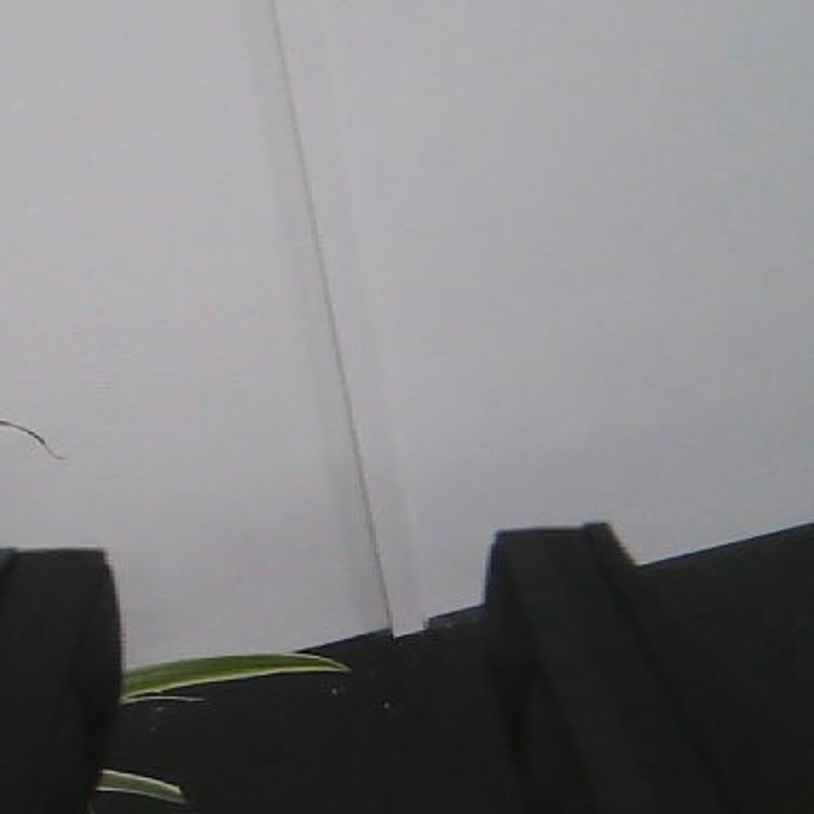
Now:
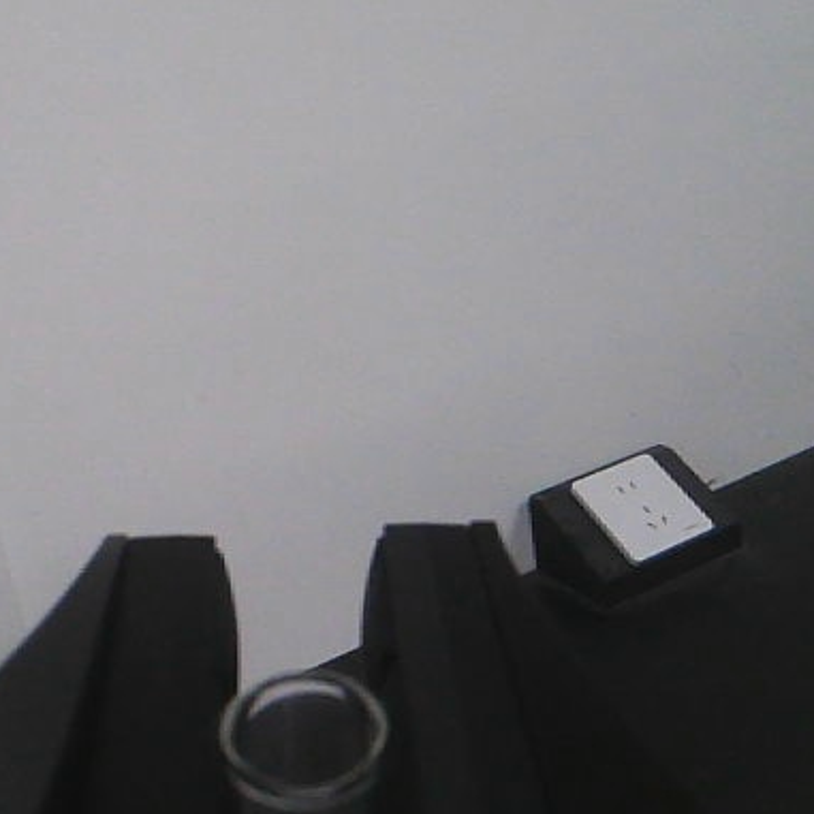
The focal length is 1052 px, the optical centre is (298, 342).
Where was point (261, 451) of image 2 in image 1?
[643, 336]
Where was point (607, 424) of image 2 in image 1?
out of view
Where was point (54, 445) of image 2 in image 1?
[442, 308]
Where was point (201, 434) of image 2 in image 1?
[584, 312]
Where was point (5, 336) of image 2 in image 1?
[407, 199]
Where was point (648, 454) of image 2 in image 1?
out of view
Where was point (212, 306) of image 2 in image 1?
[610, 182]
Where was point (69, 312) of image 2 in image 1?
[468, 180]
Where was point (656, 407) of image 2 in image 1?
out of view
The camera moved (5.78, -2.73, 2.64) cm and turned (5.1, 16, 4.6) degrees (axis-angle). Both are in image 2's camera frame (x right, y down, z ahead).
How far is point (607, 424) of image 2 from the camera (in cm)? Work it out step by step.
Match in image 1: out of view, so can't triangulate
Depth ≈ 92.7 cm
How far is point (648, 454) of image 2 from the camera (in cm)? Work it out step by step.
Match in image 1: out of view, so can't triangulate
Depth ≈ 92.7 cm
